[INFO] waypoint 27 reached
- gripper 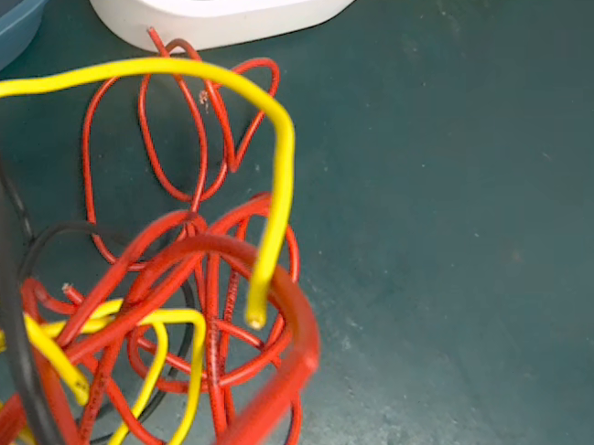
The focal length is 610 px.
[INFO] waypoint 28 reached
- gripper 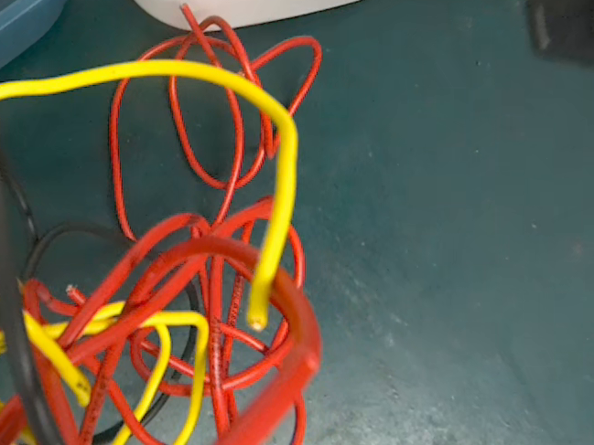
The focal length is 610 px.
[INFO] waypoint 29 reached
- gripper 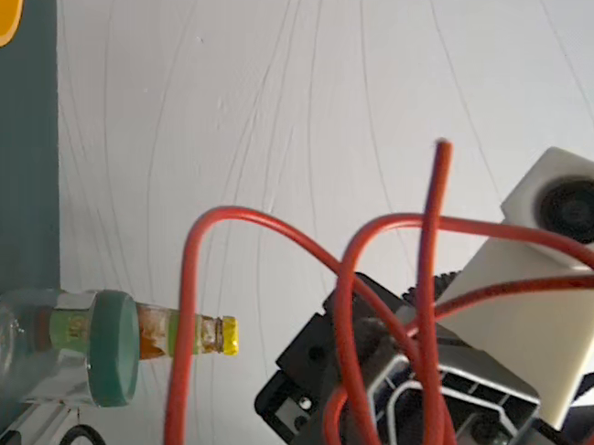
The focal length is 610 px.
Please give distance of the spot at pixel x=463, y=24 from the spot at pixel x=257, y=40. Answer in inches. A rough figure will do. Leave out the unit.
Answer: 8
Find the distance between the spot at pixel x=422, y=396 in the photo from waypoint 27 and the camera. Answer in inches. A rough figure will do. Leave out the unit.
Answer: 13
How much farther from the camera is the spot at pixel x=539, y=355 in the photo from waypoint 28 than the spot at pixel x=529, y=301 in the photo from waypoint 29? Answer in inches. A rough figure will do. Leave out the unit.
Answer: 3
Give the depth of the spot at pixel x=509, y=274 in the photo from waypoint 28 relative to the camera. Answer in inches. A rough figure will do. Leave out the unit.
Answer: 13
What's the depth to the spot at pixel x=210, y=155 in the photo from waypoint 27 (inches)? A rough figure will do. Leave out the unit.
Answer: 12
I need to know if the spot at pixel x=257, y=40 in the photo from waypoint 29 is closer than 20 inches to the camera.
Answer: no
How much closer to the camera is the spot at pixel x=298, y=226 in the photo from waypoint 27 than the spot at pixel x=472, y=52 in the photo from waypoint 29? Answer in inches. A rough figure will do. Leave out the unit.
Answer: 16
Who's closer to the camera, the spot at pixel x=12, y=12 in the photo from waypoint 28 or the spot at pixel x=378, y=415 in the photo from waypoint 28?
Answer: spot at pixel x=12, y=12 in the photo from waypoint 28
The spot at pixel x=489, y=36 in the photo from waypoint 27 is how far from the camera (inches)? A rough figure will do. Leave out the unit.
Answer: 15
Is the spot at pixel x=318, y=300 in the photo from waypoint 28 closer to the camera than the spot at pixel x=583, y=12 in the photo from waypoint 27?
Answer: yes
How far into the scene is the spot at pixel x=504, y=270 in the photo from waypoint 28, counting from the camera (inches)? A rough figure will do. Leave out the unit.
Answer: 13
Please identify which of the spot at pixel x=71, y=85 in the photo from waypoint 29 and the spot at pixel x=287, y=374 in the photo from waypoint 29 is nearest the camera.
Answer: spot at pixel x=287, y=374 in the photo from waypoint 29
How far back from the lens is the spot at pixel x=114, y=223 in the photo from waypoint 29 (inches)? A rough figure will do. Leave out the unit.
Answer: 27
